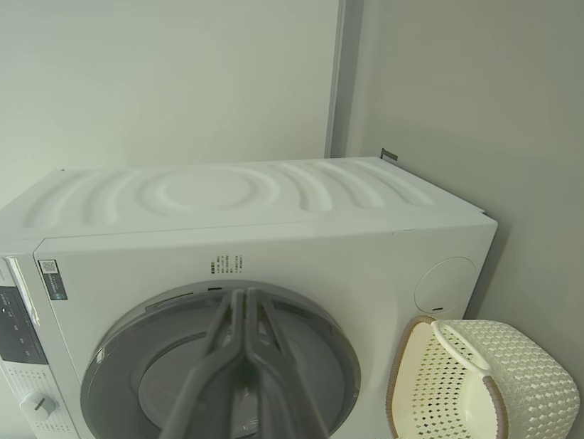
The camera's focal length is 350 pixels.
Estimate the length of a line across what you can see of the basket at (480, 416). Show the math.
Actual size: about 29.6 cm
Opposite edges: (386, 411), (573, 422)
Size in pixels = sqrt((573 - 386)^2 + (422 - 411)^2) = 187 px
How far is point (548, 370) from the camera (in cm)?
44.5
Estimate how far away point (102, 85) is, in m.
0.922
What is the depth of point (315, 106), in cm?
100.4
